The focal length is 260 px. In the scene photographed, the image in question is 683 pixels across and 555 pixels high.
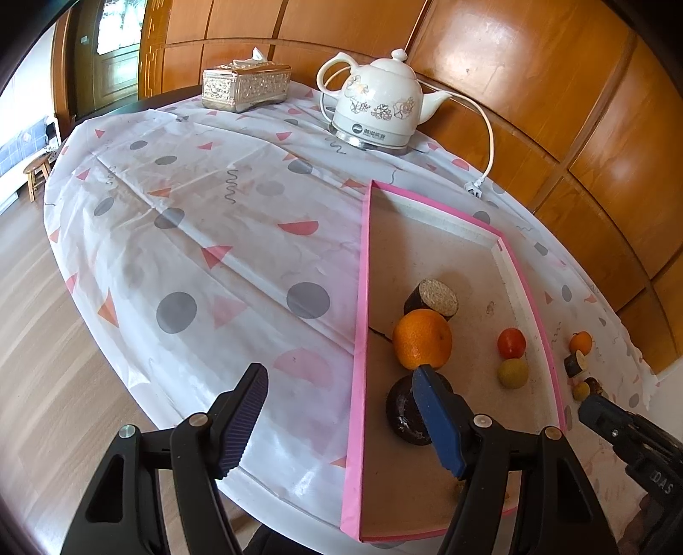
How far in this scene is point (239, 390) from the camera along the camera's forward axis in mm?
88

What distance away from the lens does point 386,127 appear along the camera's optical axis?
352 millimetres

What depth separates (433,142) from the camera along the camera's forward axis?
0.442 metres

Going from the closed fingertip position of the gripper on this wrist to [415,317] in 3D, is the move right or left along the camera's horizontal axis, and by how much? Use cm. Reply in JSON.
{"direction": "right", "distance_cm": 4.6}

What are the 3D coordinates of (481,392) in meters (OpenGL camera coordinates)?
(0.111, -0.074, -0.173)

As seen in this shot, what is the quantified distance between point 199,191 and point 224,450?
9.74 inches

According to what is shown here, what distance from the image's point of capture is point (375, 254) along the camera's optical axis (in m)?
0.226

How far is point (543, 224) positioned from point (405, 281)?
0.434 m

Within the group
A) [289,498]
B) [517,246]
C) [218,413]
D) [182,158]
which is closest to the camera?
[218,413]

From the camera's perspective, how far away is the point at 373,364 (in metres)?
0.165

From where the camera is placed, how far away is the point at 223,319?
0.513 feet

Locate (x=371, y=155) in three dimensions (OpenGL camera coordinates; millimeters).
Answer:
(48, 217, -357)

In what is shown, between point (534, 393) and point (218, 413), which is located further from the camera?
point (534, 393)

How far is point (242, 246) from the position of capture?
195mm

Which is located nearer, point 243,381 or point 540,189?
point 243,381

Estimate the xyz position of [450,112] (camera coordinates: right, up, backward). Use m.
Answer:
(0.221, 0.370, -0.392)

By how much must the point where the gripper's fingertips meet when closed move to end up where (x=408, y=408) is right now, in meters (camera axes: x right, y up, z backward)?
(0.038, -0.026, -0.001)

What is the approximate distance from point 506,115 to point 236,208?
1.649 ft

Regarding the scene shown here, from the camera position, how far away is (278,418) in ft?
0.439

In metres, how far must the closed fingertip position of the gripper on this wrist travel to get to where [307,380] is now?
0.031

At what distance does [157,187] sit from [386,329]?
0.885 feet

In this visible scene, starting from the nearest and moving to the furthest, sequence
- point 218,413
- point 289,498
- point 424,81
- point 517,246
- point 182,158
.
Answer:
point 218,413
point 289,498
point 182,158
point 517,246
point 424,81

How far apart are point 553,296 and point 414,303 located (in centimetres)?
32.2

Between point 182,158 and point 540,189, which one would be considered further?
point 540,189

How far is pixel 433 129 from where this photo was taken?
437mm

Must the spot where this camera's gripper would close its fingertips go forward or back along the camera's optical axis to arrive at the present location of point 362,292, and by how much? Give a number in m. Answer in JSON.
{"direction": "forward", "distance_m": 0.039}

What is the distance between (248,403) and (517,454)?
0.308 ft
